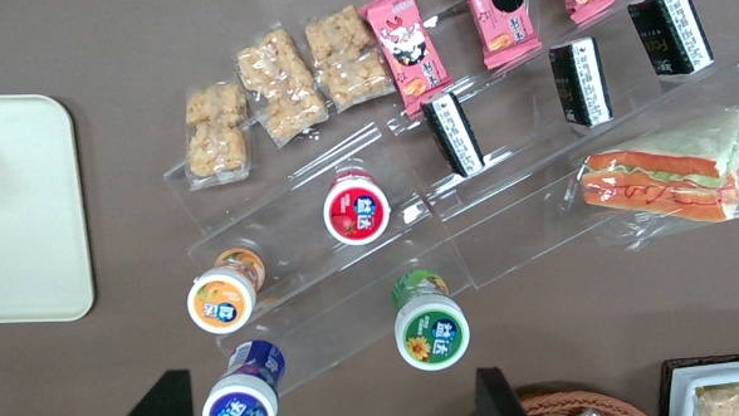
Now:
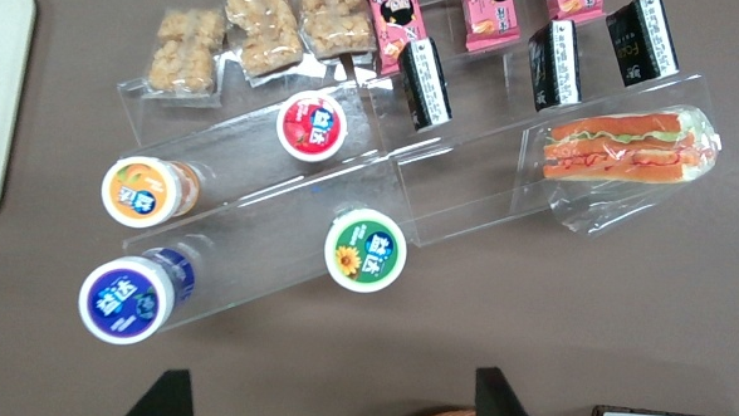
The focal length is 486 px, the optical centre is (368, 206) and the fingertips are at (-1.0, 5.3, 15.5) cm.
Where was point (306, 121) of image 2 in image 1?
[350, 211]
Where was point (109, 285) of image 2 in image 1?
[224, 408]
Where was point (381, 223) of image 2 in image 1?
[442, 311]
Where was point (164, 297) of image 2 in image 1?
[270, 408]
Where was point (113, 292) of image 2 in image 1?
[229, 412]
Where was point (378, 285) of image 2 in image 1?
[449, 362]
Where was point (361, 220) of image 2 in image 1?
[423, 312]
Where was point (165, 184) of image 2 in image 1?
[240, 293]
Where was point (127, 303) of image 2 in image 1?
out of view
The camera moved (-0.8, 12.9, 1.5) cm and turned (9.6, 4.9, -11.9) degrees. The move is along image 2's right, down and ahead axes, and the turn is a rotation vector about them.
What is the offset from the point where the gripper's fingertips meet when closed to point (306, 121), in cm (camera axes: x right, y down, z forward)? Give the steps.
Match in image 1: (350, 211)
Lens distortion: small
Corrected for the turn = (350, 211) rotated by (-9.6, -4.9, 11.9) degrees = (299, 285)
Disparity in y = 285 − 121 = 164 px
Pixels from centre = 285 − 206 = 79 px
Depth = (focal length × move down − pixels from centre × move ahead) / disparity = (486 × 12.9 − 79 × 1.5) / 164 = (6269.4 − 118.5) / 164 = 6150.9 / 164 = 37.5 cm
Right of the camera = (x − centre x) × depth / focal length = (306 − 368) × 37.5 / 486 = -4.8 cm
Down from the camera = (y − centre y) × depth / focal length = (121 − 206) × 37.5 / 486 = -6.6 cm
From the fingertips = (right, down, depth) − fingertips = (-4.8, -6.6, 37.5) − (-1.0, 5.3, 15.5) = (-3.8, -11.9, 22.0) cm
Between the fingers? no
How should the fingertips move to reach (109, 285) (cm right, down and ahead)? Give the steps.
Match in image 1: (224, 408)
Lens distortion: small
Corrected for the turn = (224, 408) rotated by (-9.6, -4.9, 11.9) degrees = (110, 476)
Disparity in y = 476 − 285 = 191 px
Pixels from centre = 476 − 206 = 270 px
Depth = (focal length × move down − pixels from centre × move ahead) / disparity = (486 × 12.9 − 270 × 1.5) / 191 = (6269.4 − 405) / 191 = 5864.4 / 191 = 30.7 cm
Right of the camera = (x − centre x) × depth / focal length = (109 − 368) × 30.7 / 486 = -16.4 cm
Down from the camera = (y − centre y) × depth / focal length = (285 − 206) × 30.7 / 486 = 5.0 cm
From the fingertips = (right, down, depth) − fingertips = (-16.4, 5.0, 30.7) − (-1.0, 5.3, 15.5) = (-15.4, -0.3, 15.2) cm
Between the fingers? no
